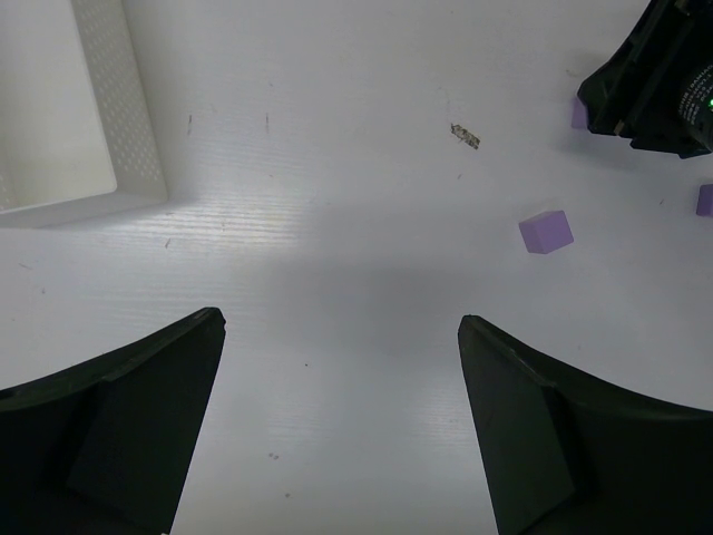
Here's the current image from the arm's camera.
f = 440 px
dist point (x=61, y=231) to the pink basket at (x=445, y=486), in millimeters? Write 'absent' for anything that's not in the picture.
absent
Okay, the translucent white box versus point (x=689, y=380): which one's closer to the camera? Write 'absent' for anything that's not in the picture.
The translucent white box
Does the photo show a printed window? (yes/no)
No
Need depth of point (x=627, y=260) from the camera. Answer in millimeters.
418mm
